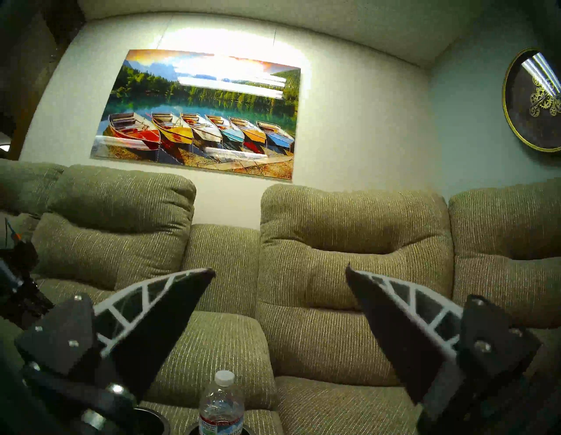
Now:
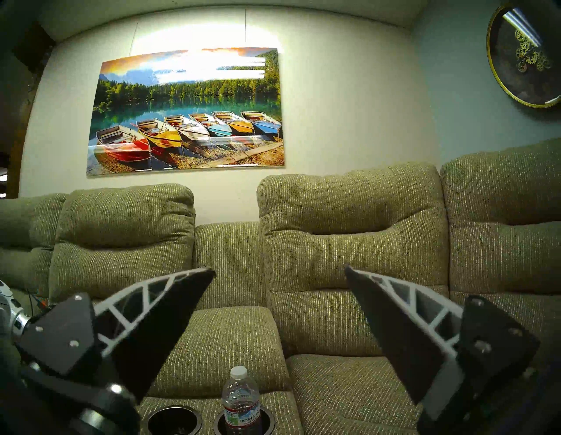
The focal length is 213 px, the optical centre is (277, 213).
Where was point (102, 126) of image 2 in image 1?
[116, 110]
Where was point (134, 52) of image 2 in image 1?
[162, 46]
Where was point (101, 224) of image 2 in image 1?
[95, 201]
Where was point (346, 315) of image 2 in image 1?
[341, 337]
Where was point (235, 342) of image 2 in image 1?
[220, 347]
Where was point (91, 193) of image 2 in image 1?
[92, 169]
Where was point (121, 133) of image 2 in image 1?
[134, 121]
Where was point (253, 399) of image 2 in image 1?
[236, 413]
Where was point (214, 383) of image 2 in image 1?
[190, 390]
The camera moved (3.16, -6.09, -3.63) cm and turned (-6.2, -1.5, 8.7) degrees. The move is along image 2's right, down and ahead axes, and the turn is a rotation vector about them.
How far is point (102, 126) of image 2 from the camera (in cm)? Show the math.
Match in image 1: (116, 110)
Lens distortion: too large to triangulate
Depth by eye: about 110.8 cm
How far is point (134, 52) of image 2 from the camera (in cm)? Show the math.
Match in image 1: (162, 46)
Lens distortion: too large to triangulate
Depth by eye: about 114.9 cm
